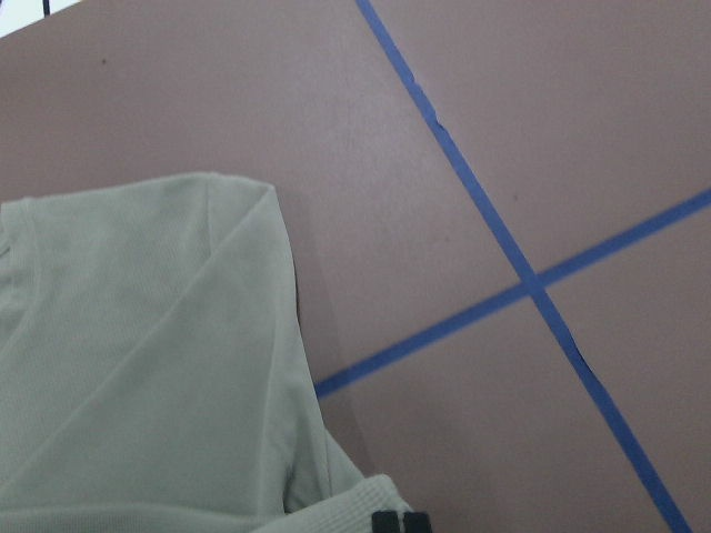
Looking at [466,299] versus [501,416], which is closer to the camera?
[501,416]

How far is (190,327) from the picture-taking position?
339 mm

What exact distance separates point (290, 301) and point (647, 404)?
22.1cm

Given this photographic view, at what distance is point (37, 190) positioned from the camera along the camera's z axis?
0.396 m

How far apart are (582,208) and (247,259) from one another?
226mm

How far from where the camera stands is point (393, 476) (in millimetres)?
299

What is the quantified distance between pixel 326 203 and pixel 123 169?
16.2 cm

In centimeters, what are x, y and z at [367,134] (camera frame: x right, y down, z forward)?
(0.7, -9.6, 37.7)

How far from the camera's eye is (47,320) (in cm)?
35.6

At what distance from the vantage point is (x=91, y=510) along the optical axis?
307mm

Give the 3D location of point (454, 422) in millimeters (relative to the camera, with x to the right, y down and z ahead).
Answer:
(58, 94, 306)

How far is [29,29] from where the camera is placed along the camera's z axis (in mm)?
454

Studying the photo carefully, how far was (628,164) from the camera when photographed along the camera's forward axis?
346 mm

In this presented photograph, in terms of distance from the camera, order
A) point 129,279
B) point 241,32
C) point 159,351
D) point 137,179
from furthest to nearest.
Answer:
point 241,32, point 137,179, point 129,279, point 159,351

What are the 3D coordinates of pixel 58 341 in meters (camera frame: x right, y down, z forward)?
(-0.203, 0.052, 0.349)

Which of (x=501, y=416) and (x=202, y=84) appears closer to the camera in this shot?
(x=501, y=416)

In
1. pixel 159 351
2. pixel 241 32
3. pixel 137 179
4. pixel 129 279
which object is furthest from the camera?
pixel 241 32

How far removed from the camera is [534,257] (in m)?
0.333

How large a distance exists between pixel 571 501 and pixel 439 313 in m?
0.128

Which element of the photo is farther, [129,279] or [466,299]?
[129,279]

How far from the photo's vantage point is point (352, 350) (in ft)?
1.069

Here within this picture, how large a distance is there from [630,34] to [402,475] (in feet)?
1.153

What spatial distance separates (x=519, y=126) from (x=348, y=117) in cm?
12.4
